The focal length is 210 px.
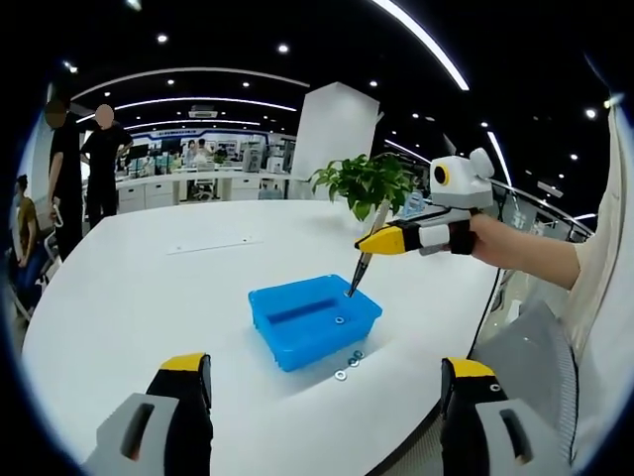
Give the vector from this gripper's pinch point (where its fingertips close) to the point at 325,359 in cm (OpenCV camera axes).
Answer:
(-0.8, 8.1, 14.6)

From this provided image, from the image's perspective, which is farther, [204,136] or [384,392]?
[204,136]

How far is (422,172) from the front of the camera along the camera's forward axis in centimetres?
451.2

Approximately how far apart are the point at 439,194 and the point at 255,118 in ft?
19.661

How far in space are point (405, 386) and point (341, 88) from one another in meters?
3.322

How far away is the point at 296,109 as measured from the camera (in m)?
3.936

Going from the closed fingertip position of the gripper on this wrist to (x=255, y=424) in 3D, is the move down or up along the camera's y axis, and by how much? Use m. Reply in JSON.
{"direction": "down", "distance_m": 0.116}

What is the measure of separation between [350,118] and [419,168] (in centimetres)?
278.4

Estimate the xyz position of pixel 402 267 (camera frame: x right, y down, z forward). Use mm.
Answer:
(217, 30, 585)

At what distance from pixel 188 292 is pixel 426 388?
1.391 ft

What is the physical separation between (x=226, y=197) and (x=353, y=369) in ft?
9.564

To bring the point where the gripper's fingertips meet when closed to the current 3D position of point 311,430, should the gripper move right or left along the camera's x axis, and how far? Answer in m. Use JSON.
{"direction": "left", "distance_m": 0.021}

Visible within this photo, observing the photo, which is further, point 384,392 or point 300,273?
point 300,273

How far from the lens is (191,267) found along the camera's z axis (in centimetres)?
39.5

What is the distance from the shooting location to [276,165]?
3.090 metres

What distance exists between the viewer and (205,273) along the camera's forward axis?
0.389 meters

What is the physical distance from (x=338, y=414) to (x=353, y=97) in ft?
11.251

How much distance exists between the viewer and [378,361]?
0.269 meters

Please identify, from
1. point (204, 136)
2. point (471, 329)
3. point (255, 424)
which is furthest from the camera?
point (204, 136)

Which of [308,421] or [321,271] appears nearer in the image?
[308,421]

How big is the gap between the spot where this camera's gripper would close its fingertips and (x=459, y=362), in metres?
0.072

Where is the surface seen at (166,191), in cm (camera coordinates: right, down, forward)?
(-185.7, -74.7, 178.3)

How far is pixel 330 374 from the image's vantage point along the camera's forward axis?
0.784 feet

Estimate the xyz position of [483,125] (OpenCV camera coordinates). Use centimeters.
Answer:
(269.3, -228.1, 232.0)

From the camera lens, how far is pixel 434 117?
2894 mm

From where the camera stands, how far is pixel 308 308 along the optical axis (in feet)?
1.140

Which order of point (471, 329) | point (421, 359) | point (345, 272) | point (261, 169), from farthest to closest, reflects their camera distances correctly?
point (261, 169) > point (345, 272) > point (471, 329) > point (421, 359)
